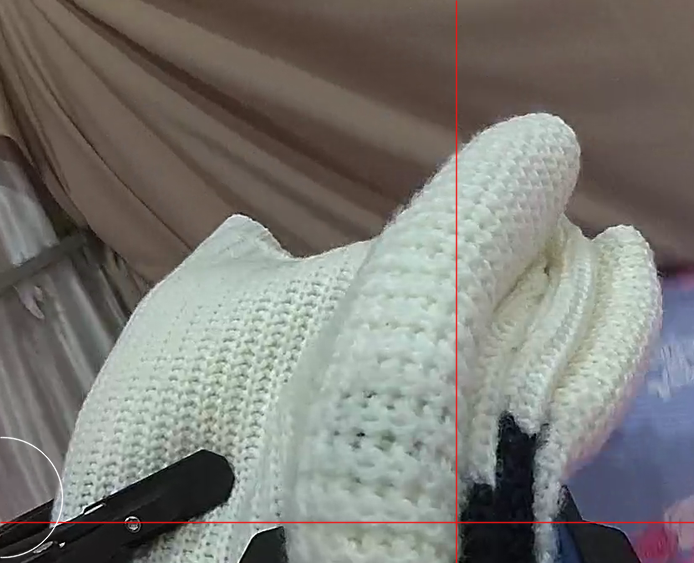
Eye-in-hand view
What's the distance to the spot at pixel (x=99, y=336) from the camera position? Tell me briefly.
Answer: Around 82.7 cm.
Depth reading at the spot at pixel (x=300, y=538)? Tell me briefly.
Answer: Somewhere near 8.3 cm.
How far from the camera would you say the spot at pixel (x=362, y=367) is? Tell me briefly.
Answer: Estimated at 9.5 cm.
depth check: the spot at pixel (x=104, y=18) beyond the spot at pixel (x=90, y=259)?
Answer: No.
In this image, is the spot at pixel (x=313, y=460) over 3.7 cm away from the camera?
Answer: Yes.
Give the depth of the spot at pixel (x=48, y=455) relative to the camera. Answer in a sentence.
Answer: It's roughly 70.2 cm from the lens.
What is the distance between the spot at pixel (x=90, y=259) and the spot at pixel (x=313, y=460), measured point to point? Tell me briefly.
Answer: roughly 89.2 cm
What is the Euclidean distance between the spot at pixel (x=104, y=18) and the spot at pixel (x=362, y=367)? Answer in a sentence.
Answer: That's roughly 60.9 cm.
